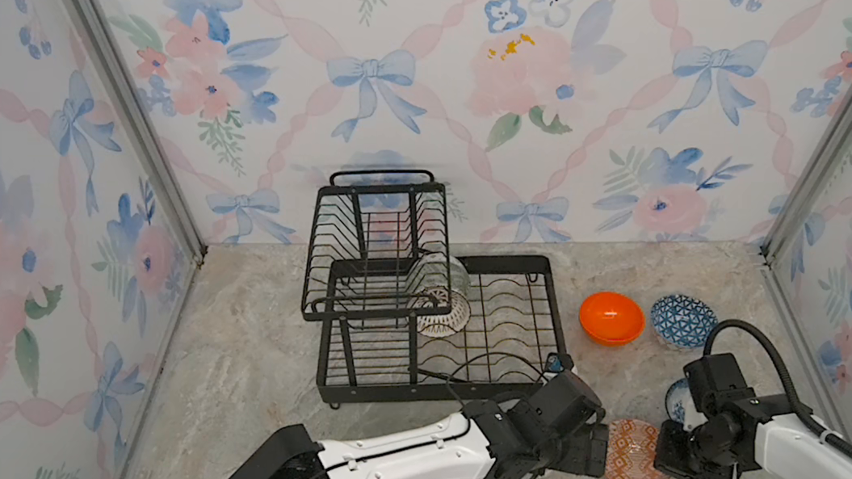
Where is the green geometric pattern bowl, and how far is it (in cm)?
(455, 275), 110.2 cm
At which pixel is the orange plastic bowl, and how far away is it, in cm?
(610, 319), 106.8 cm
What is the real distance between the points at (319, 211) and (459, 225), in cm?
34.6
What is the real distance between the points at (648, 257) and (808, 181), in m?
0.307
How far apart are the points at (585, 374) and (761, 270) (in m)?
0.469
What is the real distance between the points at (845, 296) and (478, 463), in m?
0.827
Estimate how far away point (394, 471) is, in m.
0.527
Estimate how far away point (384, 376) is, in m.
1.040
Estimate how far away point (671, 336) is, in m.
1.081
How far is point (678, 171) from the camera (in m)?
1.120
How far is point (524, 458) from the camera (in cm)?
61.5
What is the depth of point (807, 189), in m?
1.104
